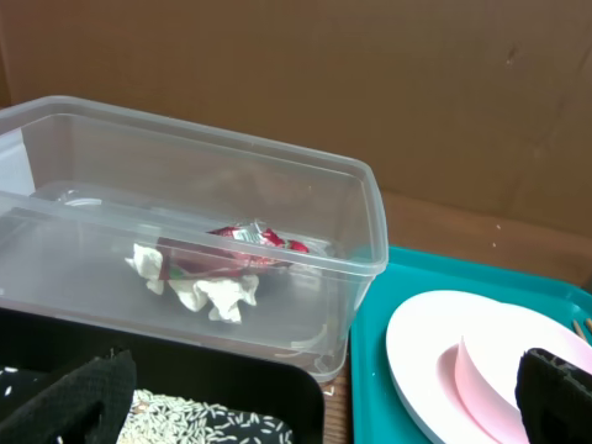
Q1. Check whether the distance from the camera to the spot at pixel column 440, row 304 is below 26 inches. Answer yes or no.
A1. Yes

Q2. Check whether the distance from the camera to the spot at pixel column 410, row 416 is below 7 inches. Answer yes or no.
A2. No

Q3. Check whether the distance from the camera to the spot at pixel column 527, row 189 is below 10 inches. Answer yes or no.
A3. No

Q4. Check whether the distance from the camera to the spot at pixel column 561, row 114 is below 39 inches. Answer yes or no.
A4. Yes

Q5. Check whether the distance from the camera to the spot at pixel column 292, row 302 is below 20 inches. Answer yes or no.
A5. Yes

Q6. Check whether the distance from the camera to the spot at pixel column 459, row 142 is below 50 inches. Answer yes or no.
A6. Yes

